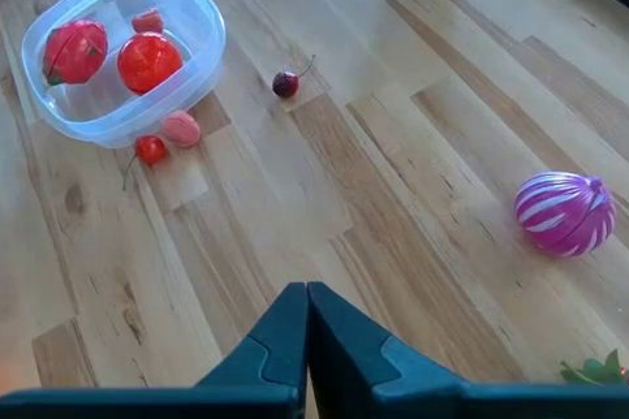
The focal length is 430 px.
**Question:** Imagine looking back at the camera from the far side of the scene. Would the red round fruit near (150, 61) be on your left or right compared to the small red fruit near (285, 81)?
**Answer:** right

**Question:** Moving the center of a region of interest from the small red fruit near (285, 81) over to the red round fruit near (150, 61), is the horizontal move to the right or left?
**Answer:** left

